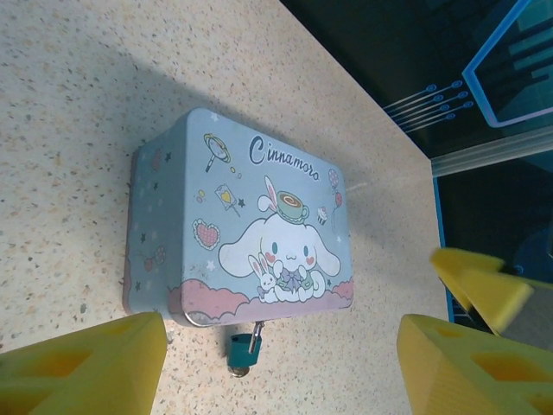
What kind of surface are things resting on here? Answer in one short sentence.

They are on a light, speckled surface.

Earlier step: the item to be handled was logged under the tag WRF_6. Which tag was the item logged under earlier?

Tag WRF_6

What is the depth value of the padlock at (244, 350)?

Roughly 0.262 m from the viewpoint.

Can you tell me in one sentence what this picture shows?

A pale blue tin decorated with a white long-eared cartoon character sits on a speckled surface with a teal padlock at its edge, seen between yellow gripper fingers.

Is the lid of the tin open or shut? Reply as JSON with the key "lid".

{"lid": "shut"}

